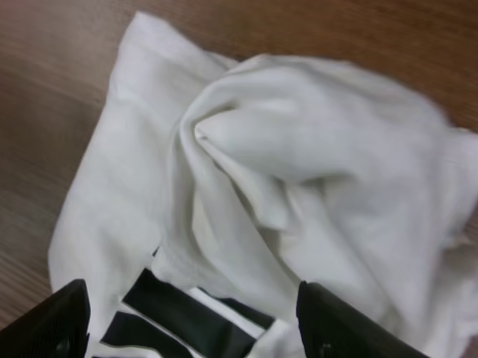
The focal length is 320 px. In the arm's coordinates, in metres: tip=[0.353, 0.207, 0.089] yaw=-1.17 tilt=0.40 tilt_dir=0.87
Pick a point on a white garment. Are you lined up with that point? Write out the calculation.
White garment: at (275, 165)
Where the gripper would land: (220, 250)
Error right in the image ≈ 0.022 m
Error up in the image ≈ 0.037 m
Image right, in the arm's axes = (cos(yaw), sin(yaw)) = (cos(-1.17), sin(-1.17)) = (0.390, -0.921)
Image up, in the arm's axes = (-sin(yaw), cos(yaw)) = (0.921, 0.390)
Move = error right * image right + error up * image up = 0.022 * (0.390, -0.921) + 0.037 * (0.921, 0.390) = (0.043, -0.006) m
Goal = tip + move = (0.353, 0.207) + (0.043, -0.006) = (0.396, 0.201) m
Length of the move = sqrt(0.043^2 + (-0.006)^2) = 0.043 m
Lined up (within 0.02 m)? 0.043 >= 0.02, so no
